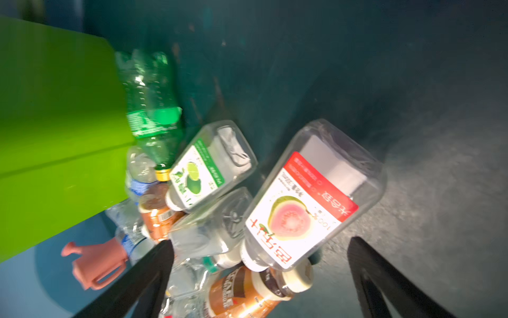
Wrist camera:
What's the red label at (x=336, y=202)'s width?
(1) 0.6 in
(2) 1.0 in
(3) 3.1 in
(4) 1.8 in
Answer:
(1)
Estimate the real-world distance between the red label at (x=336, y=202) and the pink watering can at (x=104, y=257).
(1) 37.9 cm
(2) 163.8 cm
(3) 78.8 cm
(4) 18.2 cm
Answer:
(3)
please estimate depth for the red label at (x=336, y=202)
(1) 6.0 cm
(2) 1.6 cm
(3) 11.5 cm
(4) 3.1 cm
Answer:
(3)
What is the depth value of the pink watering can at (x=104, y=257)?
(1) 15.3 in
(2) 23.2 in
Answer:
(2)
